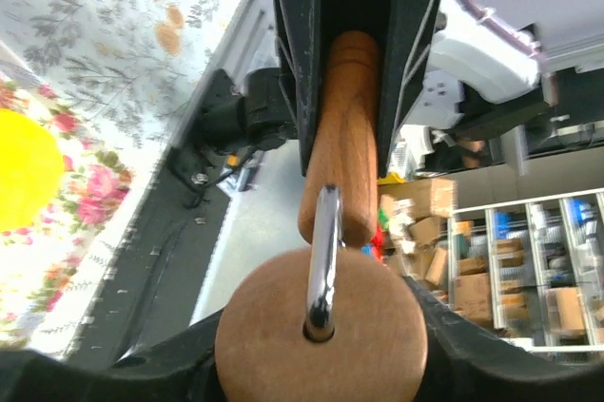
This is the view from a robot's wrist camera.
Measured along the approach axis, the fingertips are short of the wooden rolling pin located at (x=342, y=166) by 2.5cm.
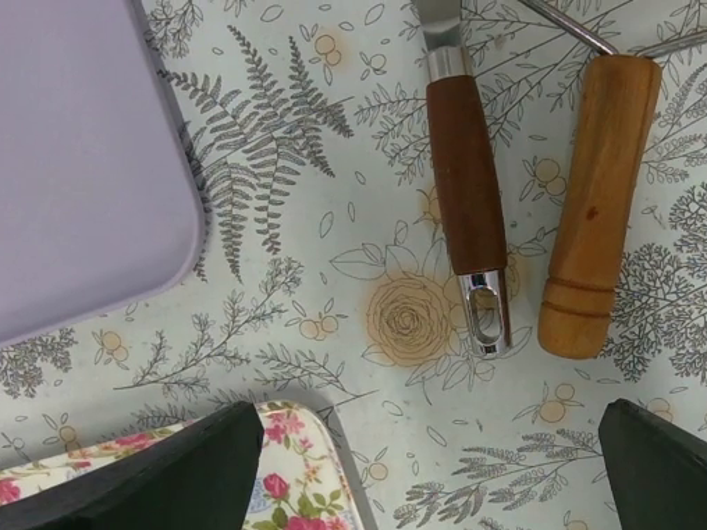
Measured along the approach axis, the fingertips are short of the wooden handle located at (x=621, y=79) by 13.1cm.
